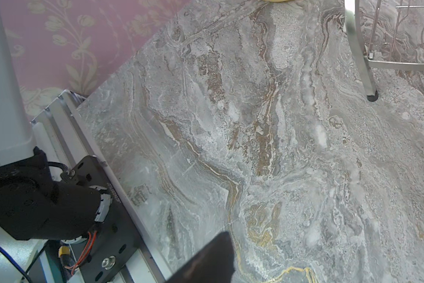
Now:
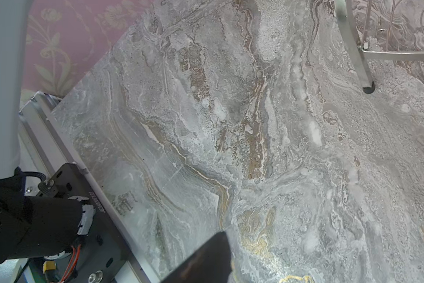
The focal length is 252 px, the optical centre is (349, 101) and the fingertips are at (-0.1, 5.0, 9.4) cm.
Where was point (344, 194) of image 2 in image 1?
[345, 193]
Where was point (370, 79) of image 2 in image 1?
[374, 88]
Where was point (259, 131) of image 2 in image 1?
[269, 133]
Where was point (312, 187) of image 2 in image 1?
[316, 185]
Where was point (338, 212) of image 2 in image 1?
[340, 209]
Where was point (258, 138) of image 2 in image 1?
[268, 138]
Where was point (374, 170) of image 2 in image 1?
[375, 171]
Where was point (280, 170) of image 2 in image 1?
[287, 168]
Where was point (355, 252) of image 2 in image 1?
[354, 247]
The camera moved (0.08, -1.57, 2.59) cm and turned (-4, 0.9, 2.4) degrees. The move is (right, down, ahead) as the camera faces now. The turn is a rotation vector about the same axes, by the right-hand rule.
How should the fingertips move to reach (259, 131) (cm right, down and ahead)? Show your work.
Same point in image 1: (269, 133)
Lens distortion: small, but non-square pixels can throw off triangulation
Depth by eye ≈ 33.2 cm
Right of the camera ≈ -12.0 cm
Down from the camera ≈ 3.7 cm
From the fingertips = (right, down, depth) − fingertips = (-12.0, 3.7, 33.2) − (-0.1, 5.0, 9.4) = (-11.9, -1.3, 23.8) cm
Would the fingertips close on that exact spot? no
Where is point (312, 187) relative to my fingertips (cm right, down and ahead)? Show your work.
Same point in image 1: (316, 185)
Lens distortion: small
Without the rotation = (316, 185) rotated by (4, -0.9, -2.4) degrees = (316, 167)
Parallax in y = 167 − 187 = -20 px
Pixels from centre = 167 − 101 = 66 px
Depth = (focal length × move down − pixels from centre × move ahead) / parallax = (252 × (-1.57) − 66 × 2.59) / (-20) = (-395.64 − 170.94) / (-20) = -566.58 / (-20) = 28.3 cm
Right of the camera ≈ -4.2 cm
Down from the camera ≈ 9.0 cm
From the fingertips = (right, down, depth) − fingertips = (-4.2, 9.0, 28.3) − (-0.1, 5.0, 9.4) = (-4.1, 4.0, 18.9) cm
Would the fingertips close on that exact spot? no
